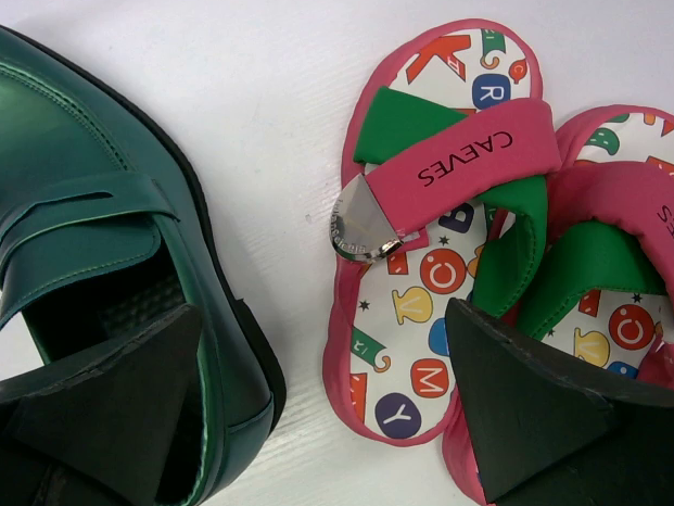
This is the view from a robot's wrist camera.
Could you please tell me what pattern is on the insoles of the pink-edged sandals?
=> The insoles are white with colourful letters and shapes printed on them.
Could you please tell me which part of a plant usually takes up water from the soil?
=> The roots
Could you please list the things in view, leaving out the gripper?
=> A dark green shoe, two pink and green sandals, and a round silver object
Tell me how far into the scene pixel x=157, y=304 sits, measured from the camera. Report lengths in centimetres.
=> 24.1
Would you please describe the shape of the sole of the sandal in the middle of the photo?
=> It is a long oval with rounded ends.
